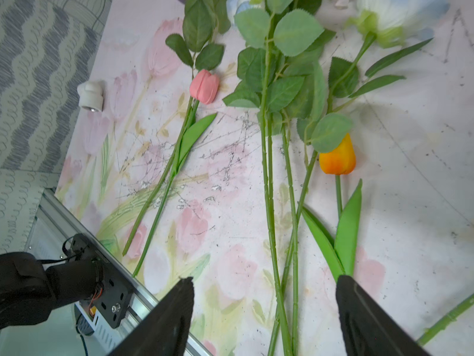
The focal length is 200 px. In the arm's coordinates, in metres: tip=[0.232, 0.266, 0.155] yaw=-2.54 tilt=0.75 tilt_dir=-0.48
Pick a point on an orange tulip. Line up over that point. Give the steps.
Orange tulip: pixel (337, 162)
Going straight down, the gripper lands at: (315, 245)
Error right in the image ≈ 0.030 m
Error up in the image ≈ 0.080 m
Image right, in the arm's axes = (cos(yaw), sin(yaw)) = (cos(-2.54), sin(-2.54)) = (-0.824, -0.566)
Image up, in the arm's axes = (-sin(yaw), cos(yaw)) = (0.566, -0.824)
Move = error right × image right + error up × image up = 0.030 × (-0.824, -0.566) + 0.080 × (0.566, -0.824) = (0.021, -0.083) m
New position = tip + move = (0.232, 0.266) + (0.021, -0.083) = (0.253, 0.183) m
Distance to move = √(0.021² + (-0.083)²) = 0.086 m
Lined up before the move (within 0.02 m)? 0.086 ≥ 0.02, so no
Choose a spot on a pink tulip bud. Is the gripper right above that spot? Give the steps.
Pink tulip bud: pixel (203, 88)
Going straight down, the gripper lands at: (315, 245)
Error right in the image ≈ -0.142 m
Error up in the image ≈ 0.196 m
Image right, in the arm's axes = (cos(yaw), sin(yaw)) = (cos(-2.54), sin(-2.54)) = (-0.824, -0.566)
Image up, in the arm's axes = (-sin(yaw), cos(yaw)) = (0.566, -0.824)
Move = error right × image right + error up × image up = -0.142 × (-0.824, -0.566) + 0.196 × (0.566, -0.824) = (0.228, -0.081) m
New position = tip + move = (0.232, 0.266) + (0.228, -0.081) = (0.460, 0.185) m
Distance to move = √(0.228² + (-0.081)²) = 0.242 m
Lined up (within 0.02 m)? 0.242 ≥ 0.02, so no
